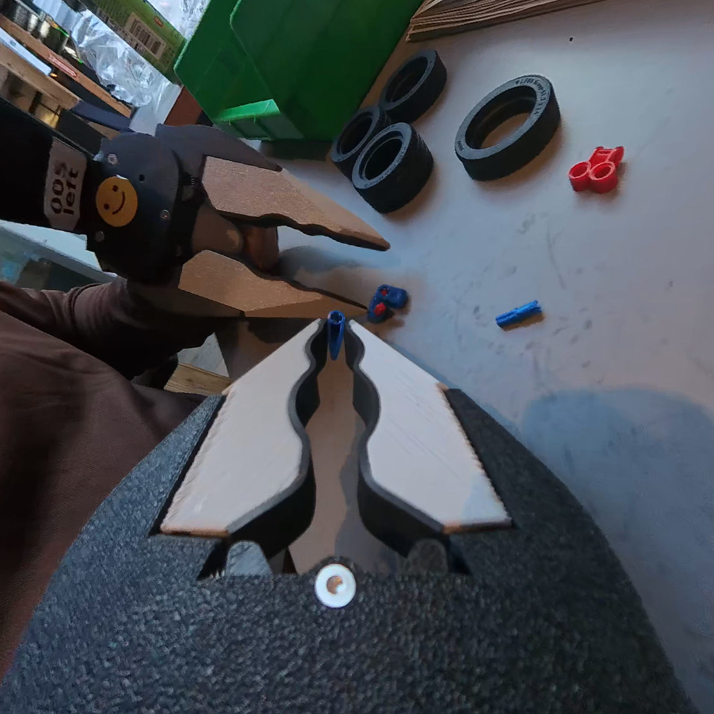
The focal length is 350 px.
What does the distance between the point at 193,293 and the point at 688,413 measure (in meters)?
0.204

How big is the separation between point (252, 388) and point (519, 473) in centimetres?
6.8

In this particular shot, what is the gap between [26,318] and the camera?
0.313m

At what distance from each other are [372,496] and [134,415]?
9.82 inches

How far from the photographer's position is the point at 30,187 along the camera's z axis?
0.465ft

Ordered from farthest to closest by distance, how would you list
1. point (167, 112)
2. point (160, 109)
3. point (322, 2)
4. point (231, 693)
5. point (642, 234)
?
point (160, 109), point (167, 112), point (322, 2), point (642, 234), point (231, 693)

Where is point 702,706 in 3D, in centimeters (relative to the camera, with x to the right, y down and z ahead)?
(7.7, 7.8, 8.2)

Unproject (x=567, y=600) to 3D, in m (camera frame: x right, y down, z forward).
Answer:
(0.032, 0.037, 0.055)

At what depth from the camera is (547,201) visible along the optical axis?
150 mm

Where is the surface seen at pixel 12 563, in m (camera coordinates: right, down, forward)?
(-0.173, 0.104, 0.166)

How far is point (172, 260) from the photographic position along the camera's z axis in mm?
188

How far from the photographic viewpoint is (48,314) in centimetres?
33.2

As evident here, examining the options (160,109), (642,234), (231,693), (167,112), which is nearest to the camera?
(231,693)

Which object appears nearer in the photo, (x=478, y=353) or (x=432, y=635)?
(x=432, y=635)

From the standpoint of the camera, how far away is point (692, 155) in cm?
12.3

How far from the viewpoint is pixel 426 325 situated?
16.9cm

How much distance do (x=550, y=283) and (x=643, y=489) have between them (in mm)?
74

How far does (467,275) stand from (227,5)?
411 millimetres

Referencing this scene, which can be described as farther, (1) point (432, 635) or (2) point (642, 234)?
(2) point (642, 234)

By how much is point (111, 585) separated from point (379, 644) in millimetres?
42

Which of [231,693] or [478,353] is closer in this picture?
[231,693]

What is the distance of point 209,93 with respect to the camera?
14.77 inches

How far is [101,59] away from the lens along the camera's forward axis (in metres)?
0.583
